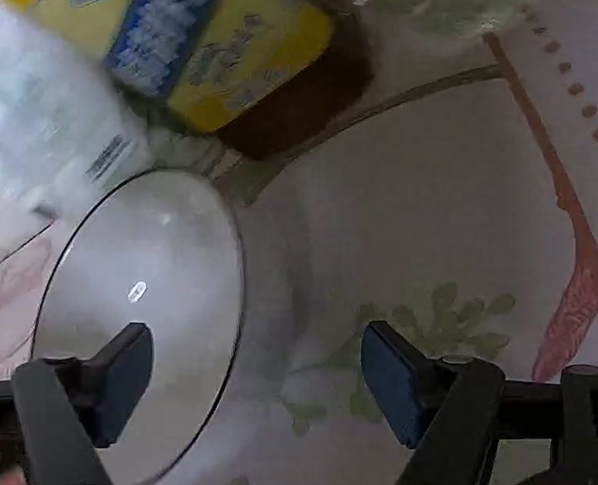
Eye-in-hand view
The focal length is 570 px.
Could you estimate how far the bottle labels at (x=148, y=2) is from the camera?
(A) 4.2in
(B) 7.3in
B
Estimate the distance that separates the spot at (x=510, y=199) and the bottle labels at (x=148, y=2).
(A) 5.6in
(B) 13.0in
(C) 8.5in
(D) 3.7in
A
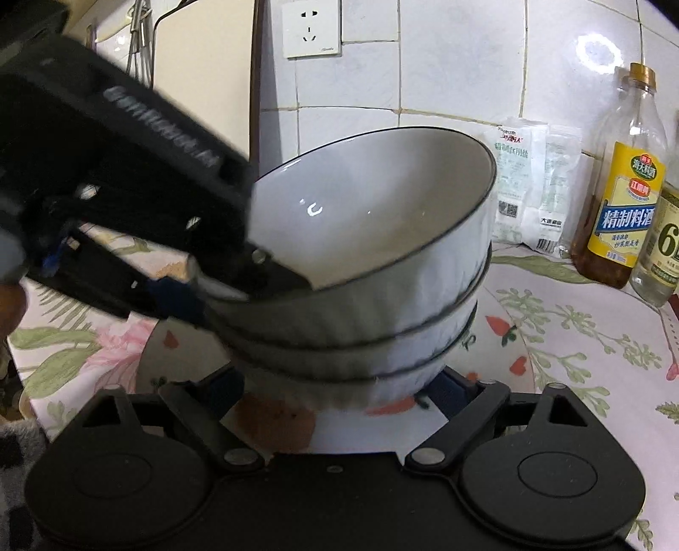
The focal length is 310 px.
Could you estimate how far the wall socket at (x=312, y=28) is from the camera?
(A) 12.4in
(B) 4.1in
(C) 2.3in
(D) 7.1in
A
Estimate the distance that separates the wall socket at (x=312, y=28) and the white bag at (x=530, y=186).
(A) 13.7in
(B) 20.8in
A
